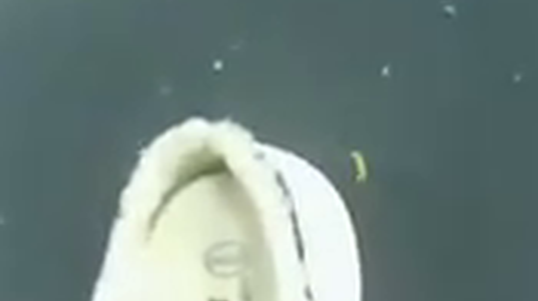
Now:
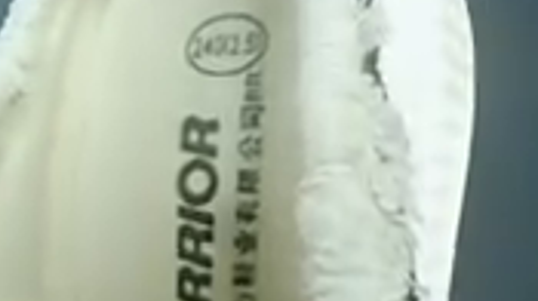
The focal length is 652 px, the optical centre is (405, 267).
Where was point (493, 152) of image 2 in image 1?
out of view
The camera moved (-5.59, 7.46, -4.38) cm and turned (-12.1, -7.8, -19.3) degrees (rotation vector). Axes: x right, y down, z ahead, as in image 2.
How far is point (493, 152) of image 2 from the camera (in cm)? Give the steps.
Same point in image 1: out of view, so can't triangulate
Depth ≈ 29.4 cm
